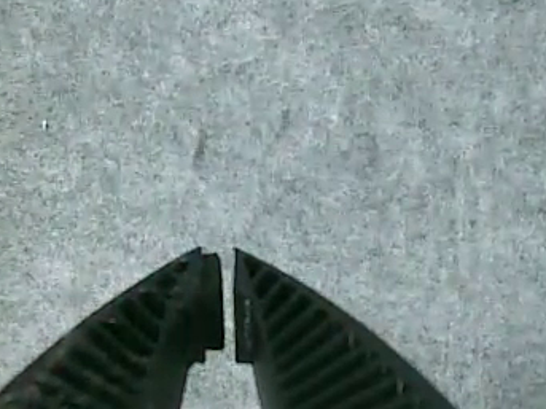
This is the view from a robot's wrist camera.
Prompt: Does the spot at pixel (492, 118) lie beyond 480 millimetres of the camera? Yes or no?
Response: No.

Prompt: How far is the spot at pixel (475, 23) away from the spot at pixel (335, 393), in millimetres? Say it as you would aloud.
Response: One hundred seventy-seven millimetres.

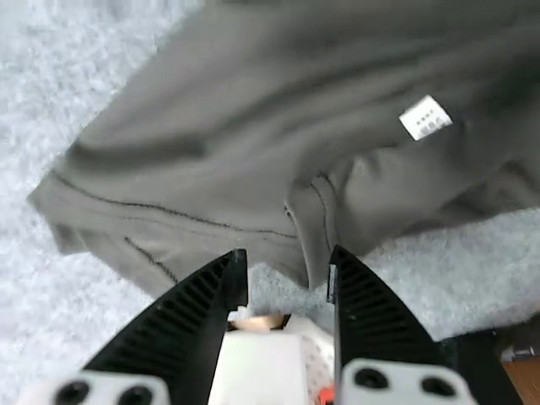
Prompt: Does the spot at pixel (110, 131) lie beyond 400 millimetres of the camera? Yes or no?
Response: No.

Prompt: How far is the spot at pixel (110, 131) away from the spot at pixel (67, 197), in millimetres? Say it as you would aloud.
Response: Forty-four millimetres.

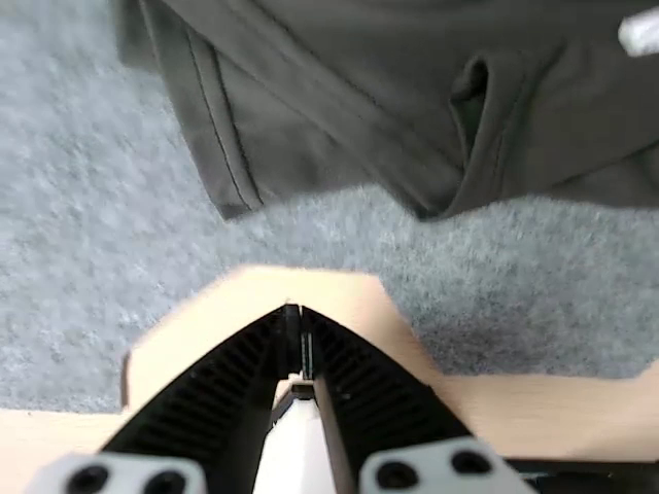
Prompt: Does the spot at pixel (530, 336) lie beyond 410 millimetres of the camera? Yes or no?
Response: No.

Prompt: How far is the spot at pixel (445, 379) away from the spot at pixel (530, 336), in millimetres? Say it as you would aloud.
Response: Forty-four millimetres.

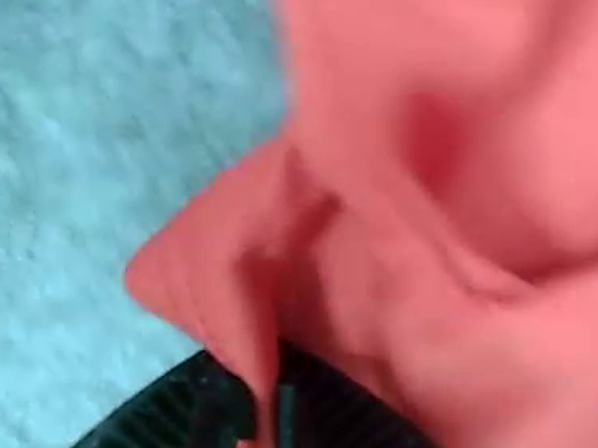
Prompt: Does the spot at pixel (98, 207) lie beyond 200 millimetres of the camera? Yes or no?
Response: No.

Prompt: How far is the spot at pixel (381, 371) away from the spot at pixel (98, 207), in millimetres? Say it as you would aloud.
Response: Fifty-eight millimetres.

